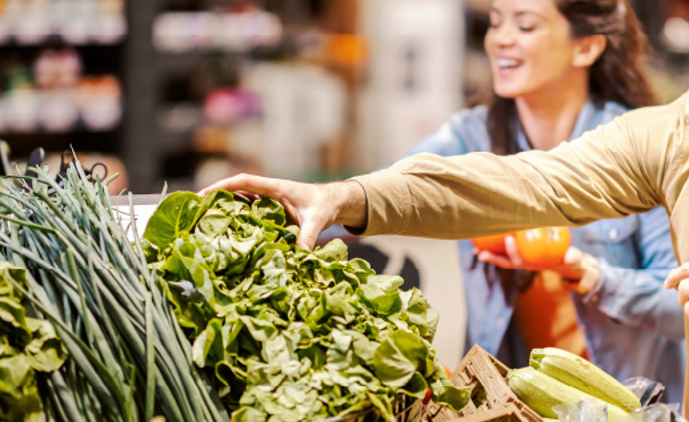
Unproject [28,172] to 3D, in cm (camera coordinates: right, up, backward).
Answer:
(-62, 8, -209)

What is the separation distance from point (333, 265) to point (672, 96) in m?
5.63

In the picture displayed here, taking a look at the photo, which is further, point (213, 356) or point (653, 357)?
point (653, 357)

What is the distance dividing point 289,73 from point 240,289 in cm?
529

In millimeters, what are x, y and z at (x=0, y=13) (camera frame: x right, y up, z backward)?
(-1966, 1132, -6096)

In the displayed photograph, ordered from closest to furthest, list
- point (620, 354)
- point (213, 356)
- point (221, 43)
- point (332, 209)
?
point (213, 356) → point (332, 209) → point (620, 354) → point (221, 43)

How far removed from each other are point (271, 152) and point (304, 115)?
330 mm

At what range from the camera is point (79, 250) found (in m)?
1.56

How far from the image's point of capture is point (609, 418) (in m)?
1.63

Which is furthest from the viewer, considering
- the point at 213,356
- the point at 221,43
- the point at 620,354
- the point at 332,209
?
the point at 221,43

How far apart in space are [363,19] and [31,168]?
5496 mm

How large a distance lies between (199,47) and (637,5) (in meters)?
2.69

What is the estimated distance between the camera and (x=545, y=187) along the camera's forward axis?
214cm

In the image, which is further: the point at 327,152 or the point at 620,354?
the point at 327,152

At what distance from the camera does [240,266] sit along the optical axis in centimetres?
162

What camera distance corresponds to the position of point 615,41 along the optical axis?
2.80 m

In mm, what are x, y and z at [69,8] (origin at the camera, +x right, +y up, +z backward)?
(-1609, 1191, -6218)

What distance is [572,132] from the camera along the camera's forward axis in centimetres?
280

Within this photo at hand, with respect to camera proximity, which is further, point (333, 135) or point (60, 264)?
point (333, 135)

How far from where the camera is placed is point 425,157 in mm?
2074

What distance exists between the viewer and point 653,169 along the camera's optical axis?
2125 mm

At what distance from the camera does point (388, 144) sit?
7.07 metres

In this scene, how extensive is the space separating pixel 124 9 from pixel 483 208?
4.67 meters
